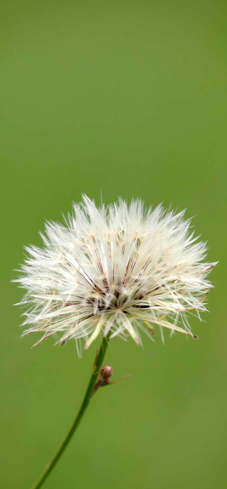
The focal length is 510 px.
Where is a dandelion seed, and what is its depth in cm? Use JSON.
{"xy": [115, 275], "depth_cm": 7.5}
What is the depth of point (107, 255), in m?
0.08
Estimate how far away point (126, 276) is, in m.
0.08
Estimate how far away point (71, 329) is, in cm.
7.0
